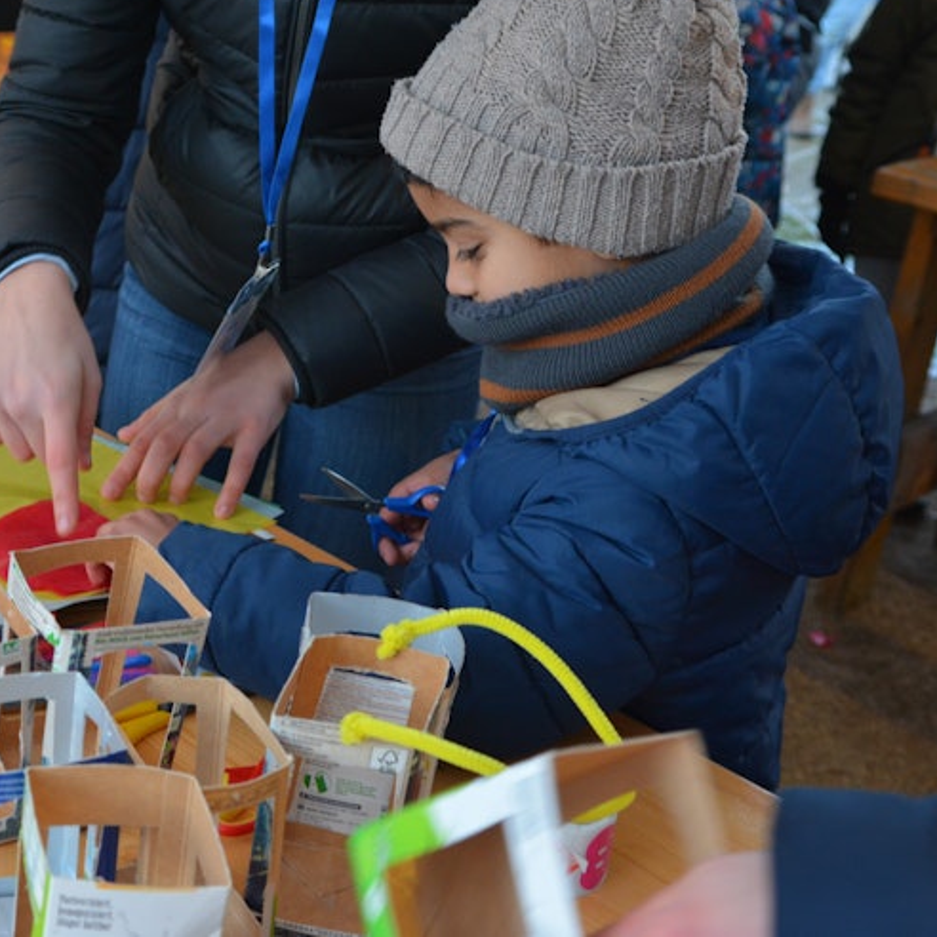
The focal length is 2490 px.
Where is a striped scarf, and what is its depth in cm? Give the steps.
Position in the image: (623, 315)
Edge pixels: (486, 368), (772, 246)
Size in the image = √((772 - 486)² + (368 - 246)²) = 311 px
Real size ≈ 17.0 cm
Distance from the camera = focal length × real size / size in the image = 2490 × 17.0 / 311 = 136.1 cm
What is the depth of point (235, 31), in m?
1.620
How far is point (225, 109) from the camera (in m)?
1.659
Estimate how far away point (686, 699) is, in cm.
139.3
